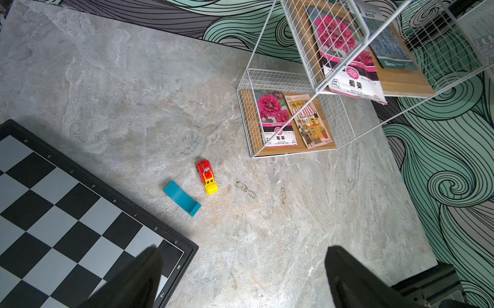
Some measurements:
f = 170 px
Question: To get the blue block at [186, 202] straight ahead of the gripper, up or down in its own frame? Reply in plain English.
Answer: In the end effector's frame, the vertical direction toward the blue block at [186, 202] is down.

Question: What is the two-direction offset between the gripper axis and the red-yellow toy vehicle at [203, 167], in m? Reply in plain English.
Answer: To line the gripper up with the red-yellow toy vehicle at [203, 167] in its own frame, it should move 0.086 m to the left and 0.098 m down.

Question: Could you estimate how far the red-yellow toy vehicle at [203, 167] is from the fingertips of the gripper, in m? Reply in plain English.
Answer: The red-yellow toy vehicle at [203, 167] is 0.290 m away.

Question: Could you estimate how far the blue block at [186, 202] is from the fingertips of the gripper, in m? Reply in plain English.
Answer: The blue block at [186, 202] is 0.287 m away.

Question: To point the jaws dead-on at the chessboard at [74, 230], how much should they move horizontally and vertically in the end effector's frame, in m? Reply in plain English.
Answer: The alignment correction needed for the chessboard at [74, 230] in the gripper frame is 0.254 m to the left and 0.121 m down.

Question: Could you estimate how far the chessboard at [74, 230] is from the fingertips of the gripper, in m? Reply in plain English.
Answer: The chessboard at [74, 230] is 0.307 m away.

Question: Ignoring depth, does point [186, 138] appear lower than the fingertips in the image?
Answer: No.

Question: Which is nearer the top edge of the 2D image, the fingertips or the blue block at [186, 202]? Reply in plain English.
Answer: The blue block at [186, 202] is closer to the top edge than the fingertips.

